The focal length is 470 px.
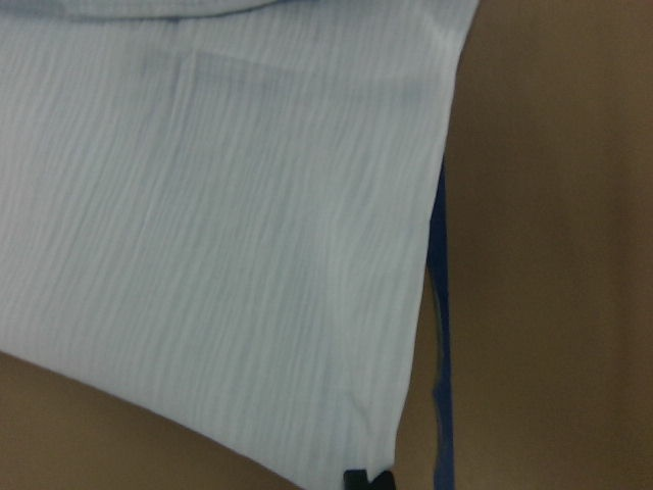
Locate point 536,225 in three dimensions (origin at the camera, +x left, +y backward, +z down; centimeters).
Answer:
(-9.7, -22.0, -0.9)

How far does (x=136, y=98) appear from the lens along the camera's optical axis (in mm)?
236

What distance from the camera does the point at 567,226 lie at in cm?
21.9

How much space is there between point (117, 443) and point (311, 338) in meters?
0.125

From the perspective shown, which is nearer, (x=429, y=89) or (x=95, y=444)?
(x=429, y=89)

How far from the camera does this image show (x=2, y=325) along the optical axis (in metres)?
0.244

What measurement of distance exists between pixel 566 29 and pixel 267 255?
17.3cm

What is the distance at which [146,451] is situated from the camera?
248 millimetres

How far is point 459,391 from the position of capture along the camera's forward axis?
23.0 cm

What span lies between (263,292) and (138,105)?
0.369 feet

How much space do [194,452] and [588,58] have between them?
271 millimetres

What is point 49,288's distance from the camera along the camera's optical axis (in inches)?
9.54

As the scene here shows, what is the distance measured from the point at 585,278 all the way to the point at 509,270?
34 millimetres

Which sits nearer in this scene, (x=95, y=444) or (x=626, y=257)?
(x=626, y=257)

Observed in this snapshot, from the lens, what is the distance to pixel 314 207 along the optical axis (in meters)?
0.228

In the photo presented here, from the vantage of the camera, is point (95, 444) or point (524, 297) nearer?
point (524, 297)

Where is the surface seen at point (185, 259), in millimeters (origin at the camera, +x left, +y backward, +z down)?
(71, -235, 8)

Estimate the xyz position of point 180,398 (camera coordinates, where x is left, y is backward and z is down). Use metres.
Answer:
(0.073, -0.232, 0.076)

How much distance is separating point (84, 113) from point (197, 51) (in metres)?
0.066

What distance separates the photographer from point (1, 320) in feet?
0.801

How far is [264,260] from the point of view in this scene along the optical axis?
23.2 centimetres
